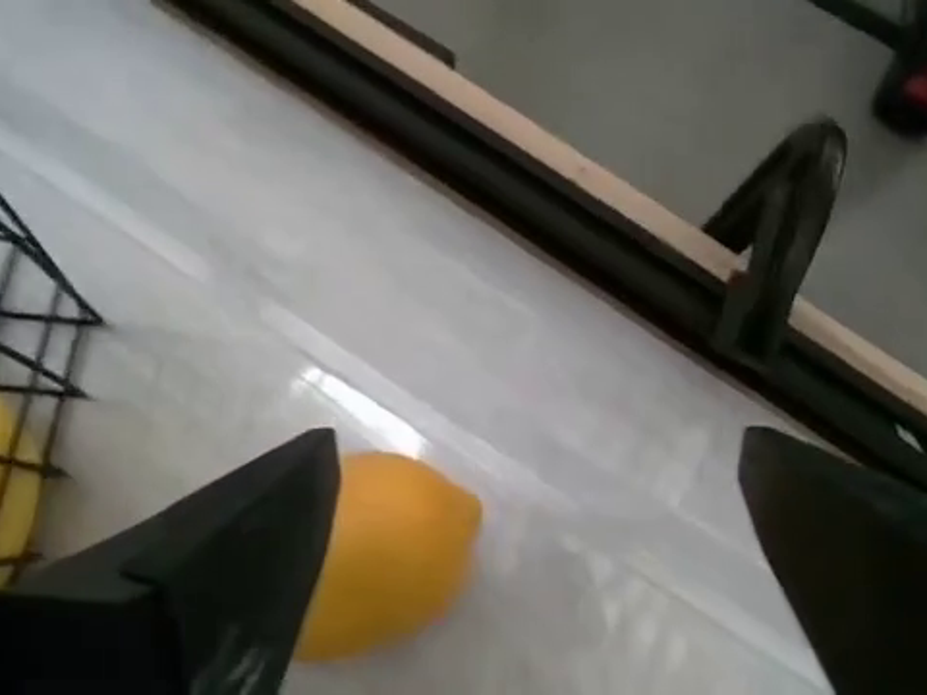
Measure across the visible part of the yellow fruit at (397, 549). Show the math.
Real size ≈ 5.3 cm
Edge pixels: (375, 646), (419, 460)
Apparent size = sqrt((419 - 375)^2 + (646 - 460)^2) = 191 px
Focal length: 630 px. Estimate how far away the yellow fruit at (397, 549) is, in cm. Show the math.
Depth = focal length * real size / apparent size = 630 * 5.3 / 191 = 17.5 cm
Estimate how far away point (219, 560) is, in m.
0.07
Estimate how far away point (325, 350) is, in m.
0.22
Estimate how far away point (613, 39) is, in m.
1.35
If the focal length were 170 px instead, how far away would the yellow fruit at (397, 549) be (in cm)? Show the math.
Depth = focal length * real size / apparent size = 170 * 5.3 / 191 = 4.7 cm
